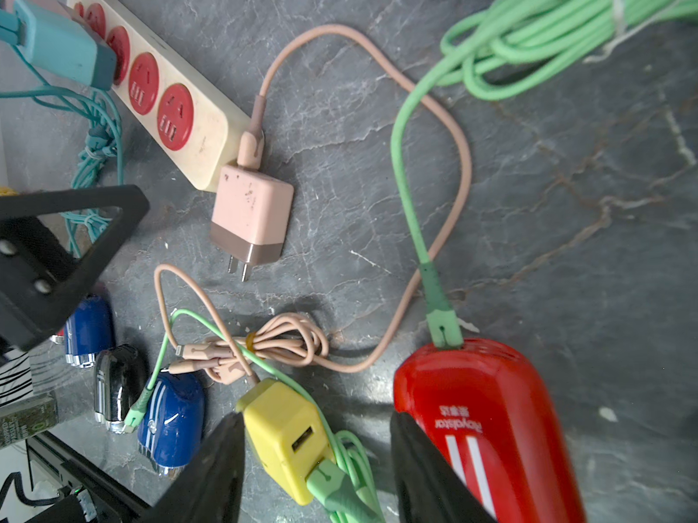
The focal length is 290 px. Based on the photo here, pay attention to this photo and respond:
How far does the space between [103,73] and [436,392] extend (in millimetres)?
272

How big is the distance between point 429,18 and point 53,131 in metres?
0.466

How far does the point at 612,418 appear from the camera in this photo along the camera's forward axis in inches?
4.52

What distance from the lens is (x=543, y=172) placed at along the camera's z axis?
0.387 feet

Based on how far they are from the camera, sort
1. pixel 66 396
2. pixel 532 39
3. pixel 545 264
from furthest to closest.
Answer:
1. pixel 66 396
2. pixel 545 264
3. pixel 532 39

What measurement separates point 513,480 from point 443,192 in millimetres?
100

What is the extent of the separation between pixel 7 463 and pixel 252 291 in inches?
27.24

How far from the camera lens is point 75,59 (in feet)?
0.555

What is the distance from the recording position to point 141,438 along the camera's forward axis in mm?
213

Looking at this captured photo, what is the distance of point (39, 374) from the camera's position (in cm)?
43.0

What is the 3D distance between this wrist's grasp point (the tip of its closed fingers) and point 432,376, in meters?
0.046

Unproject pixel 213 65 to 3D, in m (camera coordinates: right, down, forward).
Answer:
(-0.096, -0.128, 0.195)

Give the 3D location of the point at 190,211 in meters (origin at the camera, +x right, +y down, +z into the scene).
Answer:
(-0.125, -0.037, 0.217)

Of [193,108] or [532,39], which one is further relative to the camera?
[193,108]

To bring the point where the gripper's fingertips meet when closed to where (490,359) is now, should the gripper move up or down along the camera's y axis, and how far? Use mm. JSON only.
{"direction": "up", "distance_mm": 19}

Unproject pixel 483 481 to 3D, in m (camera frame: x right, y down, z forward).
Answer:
(0.043, 0.067, 0.102)

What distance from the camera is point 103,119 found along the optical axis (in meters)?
0.219

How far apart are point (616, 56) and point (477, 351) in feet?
0.336

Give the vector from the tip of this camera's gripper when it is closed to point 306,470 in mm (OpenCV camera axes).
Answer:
(-10, 40, 40)

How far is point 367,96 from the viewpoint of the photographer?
0.146 metres

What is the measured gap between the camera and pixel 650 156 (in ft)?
0.347

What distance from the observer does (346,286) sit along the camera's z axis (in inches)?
6.29

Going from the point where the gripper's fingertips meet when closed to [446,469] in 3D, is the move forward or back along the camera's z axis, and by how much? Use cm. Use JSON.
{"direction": "back", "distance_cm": 2.3}

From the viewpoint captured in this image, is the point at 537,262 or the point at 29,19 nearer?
the point at 537,262

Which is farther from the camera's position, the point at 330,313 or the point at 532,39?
the point at 330,313

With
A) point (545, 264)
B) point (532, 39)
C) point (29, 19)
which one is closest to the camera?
point (532, 39)
